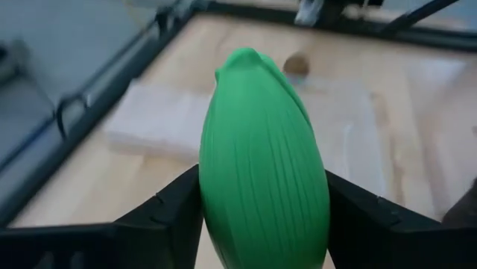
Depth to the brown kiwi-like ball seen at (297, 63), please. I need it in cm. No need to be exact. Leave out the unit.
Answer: 46
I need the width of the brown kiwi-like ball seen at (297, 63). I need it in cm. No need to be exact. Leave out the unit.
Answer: 4
